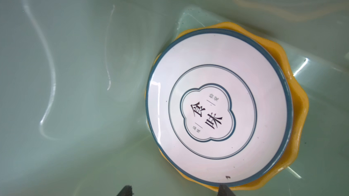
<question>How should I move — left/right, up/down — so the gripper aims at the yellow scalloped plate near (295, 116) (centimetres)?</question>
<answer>right 11.1, up 2.9</answer>
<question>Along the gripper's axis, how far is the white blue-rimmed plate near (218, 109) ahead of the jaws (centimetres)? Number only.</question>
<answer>9.0</answer>
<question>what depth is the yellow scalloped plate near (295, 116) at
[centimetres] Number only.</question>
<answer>12.6</answer>
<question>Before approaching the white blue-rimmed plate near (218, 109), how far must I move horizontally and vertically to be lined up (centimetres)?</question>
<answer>right 5.6, up 1.6</answer>
